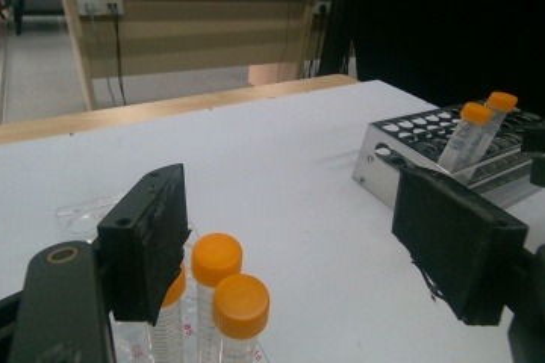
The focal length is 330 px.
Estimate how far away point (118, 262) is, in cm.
6.8
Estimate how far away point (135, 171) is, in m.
0.372
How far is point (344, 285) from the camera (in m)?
0.273
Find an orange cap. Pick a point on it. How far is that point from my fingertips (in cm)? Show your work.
Where the fingertips would meet: at (286, 187), depth ≈ 11.2 cm
Orange cap: at (239, 295), depth ≈ 11.8 cm
Forward = object depth − fingertip depth = 11.8 − 11.2 = 0.6 cm
Right of the fingertips ≈ -1.6 cm
Down from the fingertips ≈ 3.9 cm
Total distance = √(forward² + right² + down²) = √(0.6² + (-1.6)² + 3.9²) = 4.3 cm
